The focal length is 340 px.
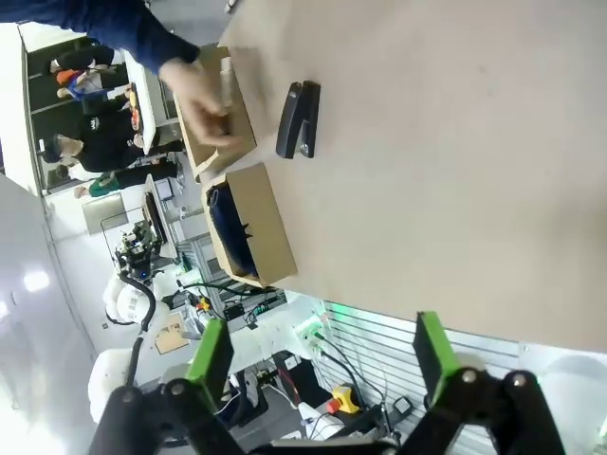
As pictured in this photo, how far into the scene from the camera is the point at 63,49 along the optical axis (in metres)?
3.79

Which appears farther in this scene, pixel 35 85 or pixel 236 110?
pixel 35 85

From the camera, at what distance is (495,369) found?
1.665ft

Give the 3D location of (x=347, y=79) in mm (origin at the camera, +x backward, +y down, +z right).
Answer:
(-409, -202, 57)

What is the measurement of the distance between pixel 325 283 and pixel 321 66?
1.247 ft

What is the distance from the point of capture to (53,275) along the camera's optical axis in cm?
412.9

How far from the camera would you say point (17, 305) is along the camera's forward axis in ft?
8.70

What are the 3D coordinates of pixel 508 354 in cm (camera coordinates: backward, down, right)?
(-47.2, 20.1, 34.2)

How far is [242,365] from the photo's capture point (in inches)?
34.30

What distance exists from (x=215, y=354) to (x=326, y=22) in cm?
43.3

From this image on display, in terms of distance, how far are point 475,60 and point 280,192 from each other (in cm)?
45.9

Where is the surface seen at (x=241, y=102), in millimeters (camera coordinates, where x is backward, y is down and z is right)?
(-658, -271, -129)

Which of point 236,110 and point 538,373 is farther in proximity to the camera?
point 236,110

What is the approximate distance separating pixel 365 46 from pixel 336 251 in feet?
1.07

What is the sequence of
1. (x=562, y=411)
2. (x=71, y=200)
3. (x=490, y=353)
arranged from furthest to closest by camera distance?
(x=71, y=200) > (x=490, y=353) > (x=562, y=411)

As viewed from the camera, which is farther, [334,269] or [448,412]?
[334,269]

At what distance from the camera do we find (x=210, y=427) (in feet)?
0.29

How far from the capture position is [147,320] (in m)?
1.00

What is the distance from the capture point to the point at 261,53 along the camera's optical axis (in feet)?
1.81

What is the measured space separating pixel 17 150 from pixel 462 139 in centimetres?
565.3

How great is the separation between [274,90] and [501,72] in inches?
15.74

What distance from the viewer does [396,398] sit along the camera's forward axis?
0.80 meters

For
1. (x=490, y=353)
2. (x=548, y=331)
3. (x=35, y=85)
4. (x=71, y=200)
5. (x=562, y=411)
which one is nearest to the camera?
(x=548, y=331)
